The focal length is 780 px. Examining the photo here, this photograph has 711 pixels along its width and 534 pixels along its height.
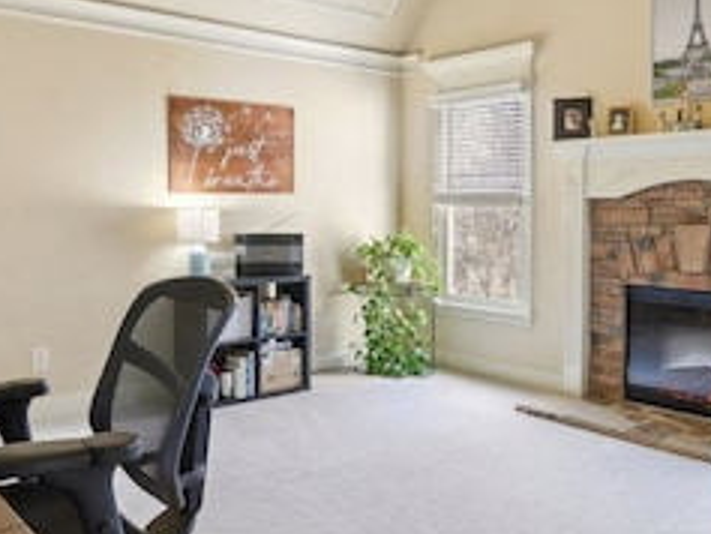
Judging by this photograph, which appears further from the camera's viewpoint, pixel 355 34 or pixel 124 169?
pixel 355 34

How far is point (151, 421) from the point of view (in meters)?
1.98

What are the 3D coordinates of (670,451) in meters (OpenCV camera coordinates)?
(1.58, 0.91, 3.80)

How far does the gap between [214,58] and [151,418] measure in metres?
3.59

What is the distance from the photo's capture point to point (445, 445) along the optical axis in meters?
4.00

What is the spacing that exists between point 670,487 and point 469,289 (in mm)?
2522

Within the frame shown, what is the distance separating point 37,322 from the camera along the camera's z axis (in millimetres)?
4552

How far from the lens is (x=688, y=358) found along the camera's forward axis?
4.36 metres

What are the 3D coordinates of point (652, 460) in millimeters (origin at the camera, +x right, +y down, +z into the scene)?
(1451, 924, 3709)

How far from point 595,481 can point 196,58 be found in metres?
3.48

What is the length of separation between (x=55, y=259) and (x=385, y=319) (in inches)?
86.4

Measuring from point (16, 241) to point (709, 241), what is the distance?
12.5ft

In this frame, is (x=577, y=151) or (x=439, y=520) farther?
(x=577, y=151)

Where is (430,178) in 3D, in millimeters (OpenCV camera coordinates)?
(601, -687, 5858)

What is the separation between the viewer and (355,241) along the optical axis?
19.3ft

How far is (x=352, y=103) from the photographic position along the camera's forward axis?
5807mm

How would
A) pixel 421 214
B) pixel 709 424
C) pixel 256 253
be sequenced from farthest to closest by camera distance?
pixel 421 214 → pixel 256 253 → pixel 709 424

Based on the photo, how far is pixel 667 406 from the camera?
14.6ft

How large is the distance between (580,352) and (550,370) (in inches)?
12.4

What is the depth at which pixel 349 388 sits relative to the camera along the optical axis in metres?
5.21

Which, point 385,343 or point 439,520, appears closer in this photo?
point 439,520

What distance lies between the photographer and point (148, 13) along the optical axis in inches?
187

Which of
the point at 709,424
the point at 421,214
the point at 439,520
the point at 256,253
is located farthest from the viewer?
the point at 421,214
